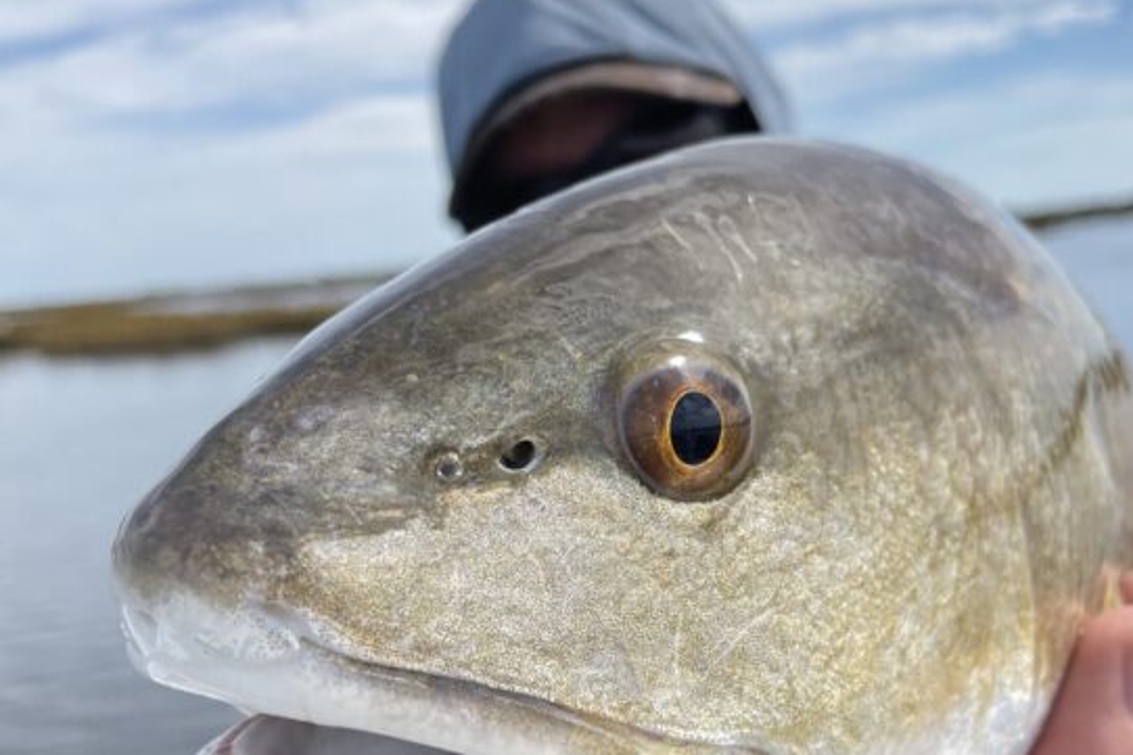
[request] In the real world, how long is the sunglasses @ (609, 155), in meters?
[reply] About 0.140 m, I think.
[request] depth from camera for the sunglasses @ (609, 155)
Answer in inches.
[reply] Its depth is about 41.5 in.
